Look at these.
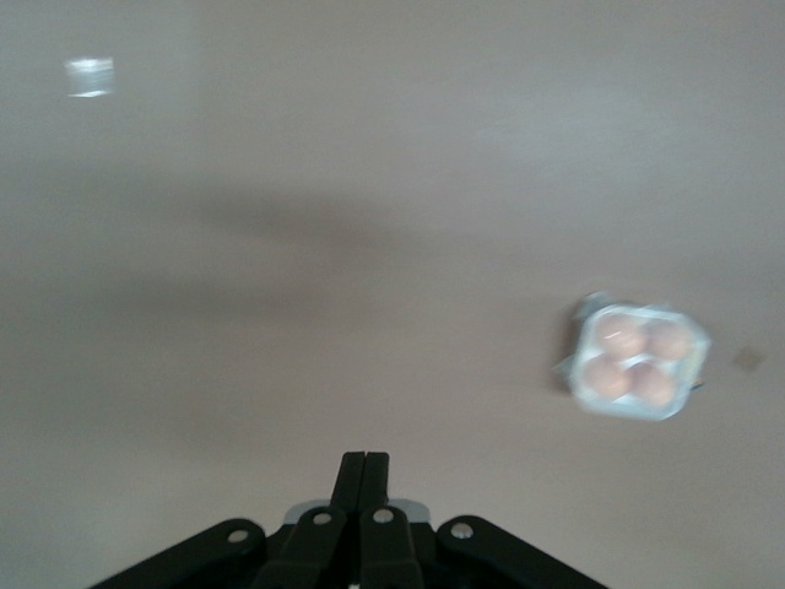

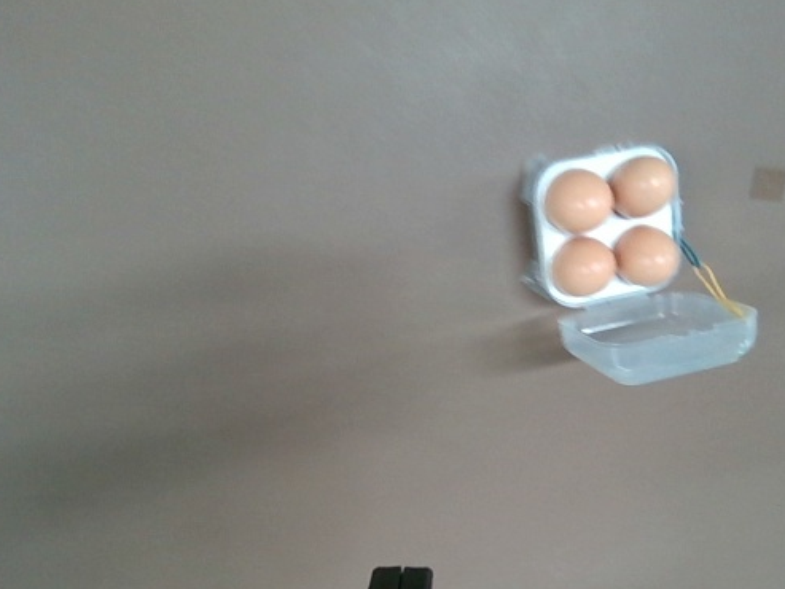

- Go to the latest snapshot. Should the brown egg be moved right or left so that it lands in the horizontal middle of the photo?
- Left
